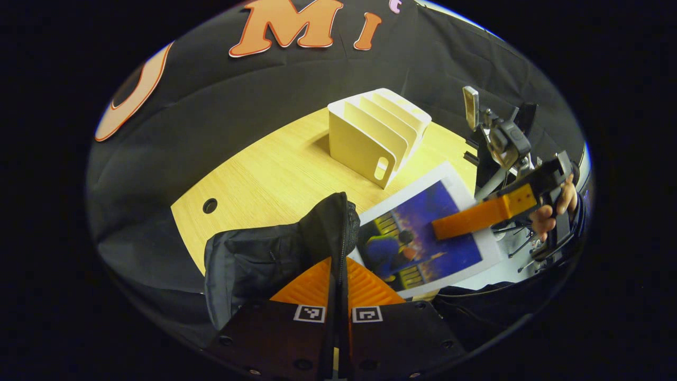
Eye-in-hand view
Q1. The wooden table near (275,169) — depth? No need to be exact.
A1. 50 cm

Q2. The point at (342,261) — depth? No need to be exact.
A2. 13 cm

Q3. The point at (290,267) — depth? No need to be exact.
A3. 29 cm

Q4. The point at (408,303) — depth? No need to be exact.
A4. 7 cm

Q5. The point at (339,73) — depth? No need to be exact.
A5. 58 cm

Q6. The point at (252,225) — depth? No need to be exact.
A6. 38 cm

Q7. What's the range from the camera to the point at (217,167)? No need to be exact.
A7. 49 cm

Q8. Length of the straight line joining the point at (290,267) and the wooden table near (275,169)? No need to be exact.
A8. 34 cm

